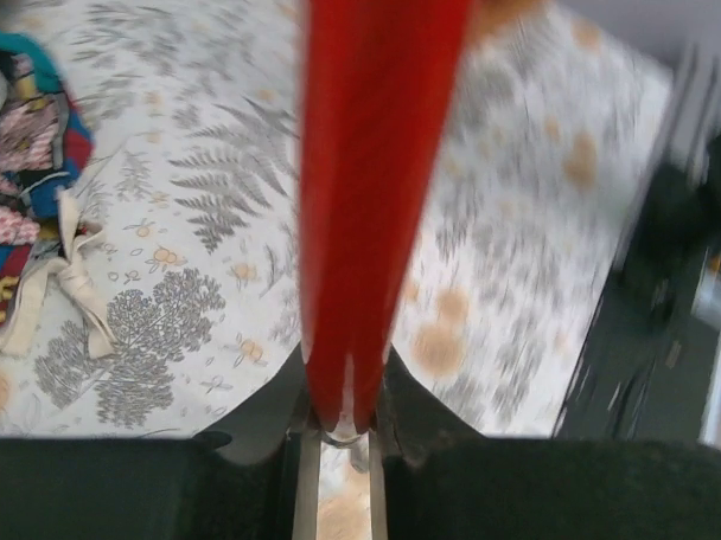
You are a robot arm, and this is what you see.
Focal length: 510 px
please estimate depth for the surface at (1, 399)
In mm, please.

314

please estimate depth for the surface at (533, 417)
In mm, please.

397

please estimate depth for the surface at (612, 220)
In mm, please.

505

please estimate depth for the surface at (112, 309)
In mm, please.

354

